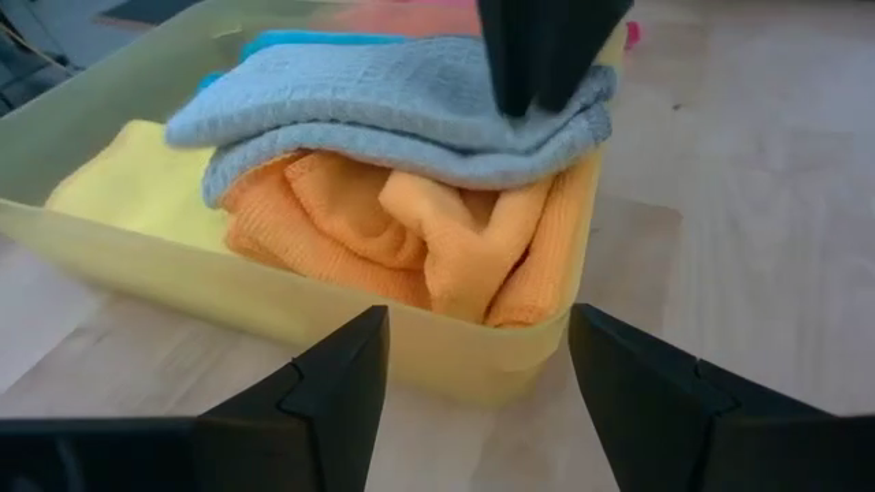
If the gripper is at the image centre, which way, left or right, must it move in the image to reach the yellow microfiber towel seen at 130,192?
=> Left
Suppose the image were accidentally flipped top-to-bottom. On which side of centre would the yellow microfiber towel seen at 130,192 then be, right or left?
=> Left
